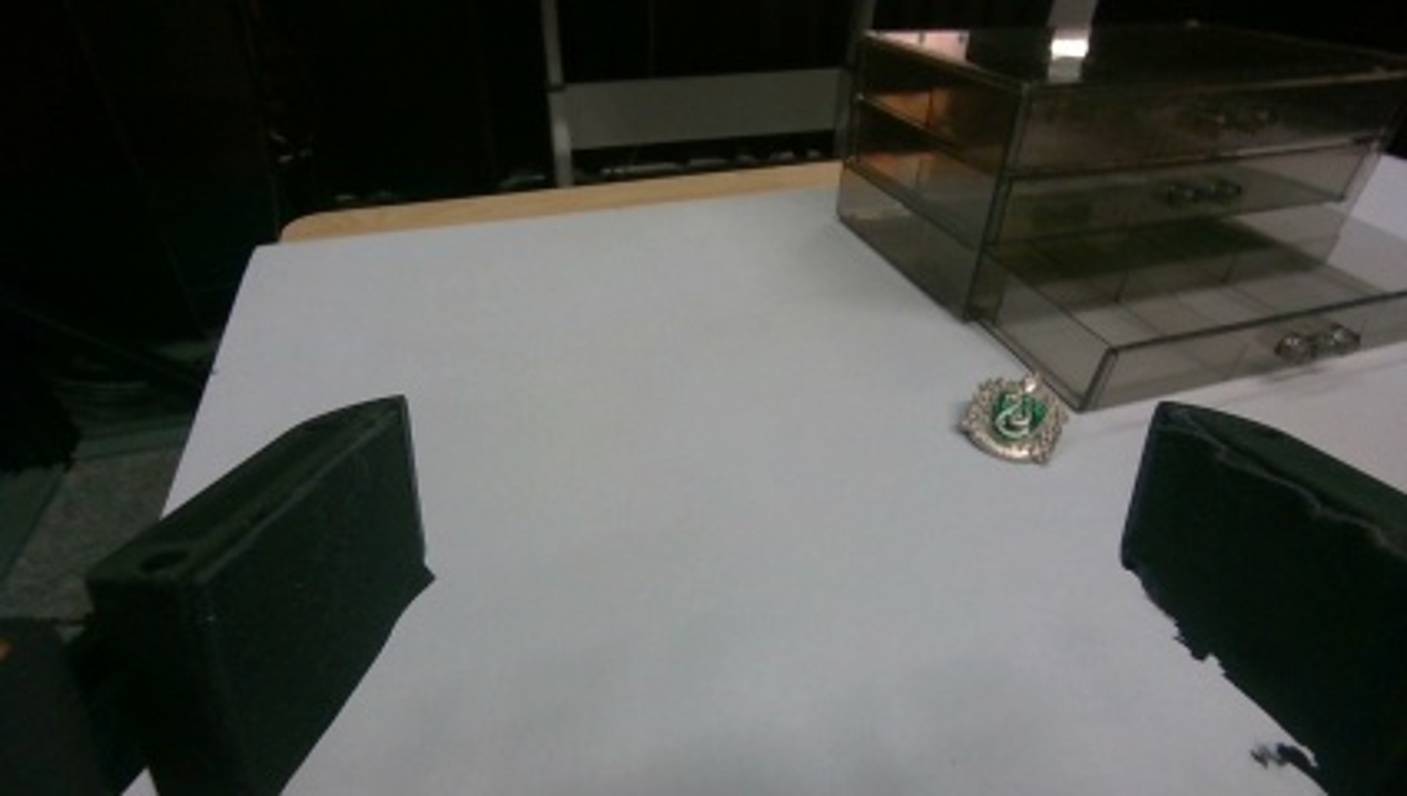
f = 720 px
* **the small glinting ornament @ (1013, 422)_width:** 3.4 cm
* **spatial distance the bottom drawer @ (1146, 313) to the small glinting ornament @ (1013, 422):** 13.9 cm
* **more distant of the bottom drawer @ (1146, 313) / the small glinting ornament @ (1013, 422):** the bottom drawer
